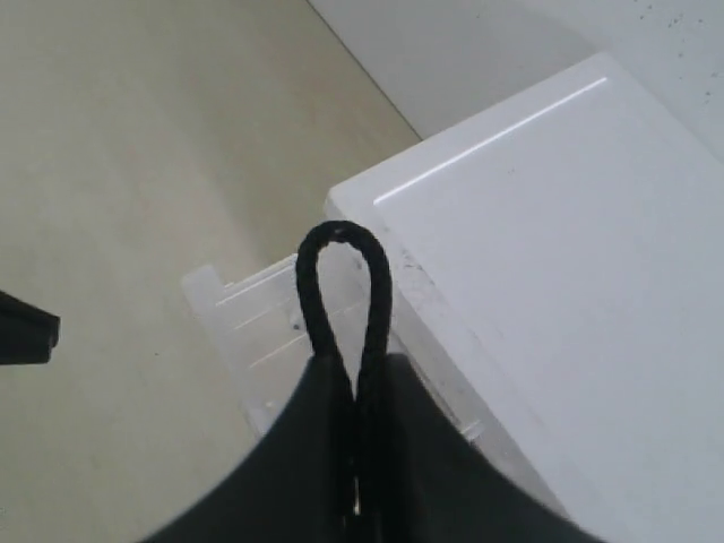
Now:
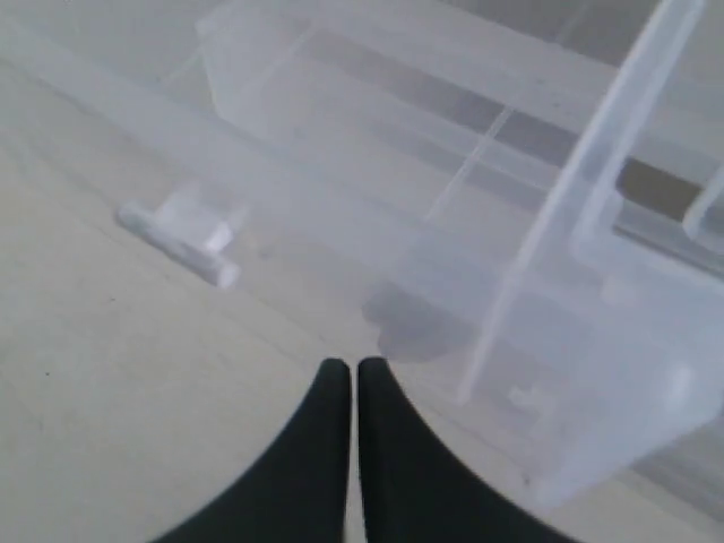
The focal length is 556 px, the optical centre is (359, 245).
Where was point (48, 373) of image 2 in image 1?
[157, 360]
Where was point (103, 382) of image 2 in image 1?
[185, 378]
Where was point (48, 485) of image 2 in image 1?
[142, 427]
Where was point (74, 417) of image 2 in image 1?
[165, 393]
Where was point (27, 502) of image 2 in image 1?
[130, 432]
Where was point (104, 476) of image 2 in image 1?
[172, 433]
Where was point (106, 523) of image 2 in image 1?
[167, 459]
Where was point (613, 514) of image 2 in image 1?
out of view
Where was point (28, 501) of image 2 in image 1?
[130, 432]
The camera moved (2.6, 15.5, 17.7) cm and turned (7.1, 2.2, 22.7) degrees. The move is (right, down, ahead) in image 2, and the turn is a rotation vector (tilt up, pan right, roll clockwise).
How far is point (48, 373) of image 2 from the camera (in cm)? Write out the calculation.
Match in image 1: (157, 360)
Lens distortion: small
With the camera's turn undone = (157, 360) rotated by (-7.1, -2.2, -22.7) degrees = (202, 513)
Parallax in x = 202 - 48 = 154 px
Pixels from centre = 202 - 359 = -157 px
Depth = (focal length * move right - pixels from centre * move ahead) / parallax = (556 * 2.6 - (-157) * 17.7) / 154 = (1445.6 - (-2778.9)) / 154 = 4224.5 / 154 = 27.4 cm
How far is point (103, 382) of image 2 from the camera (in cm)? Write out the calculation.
Match in image 1: (185, 378)
Lens distortion: small
With the camera's turn undone = (185, 378) rotated by (-7.1, -2.2, -22.7) degrees = (236, 519)
Parallax in y = 519 - 382 = 137 px
Pixels from centre = 519 - 245 = 274 px
Depth = (focal length * move down - pixels from centre * move ahead) / parallax = (556 * 15.5 - 274 * 17.7) / 137 = (8618 - 4849.8) / 137 = 3768.2 / 137 = 27.5 cm
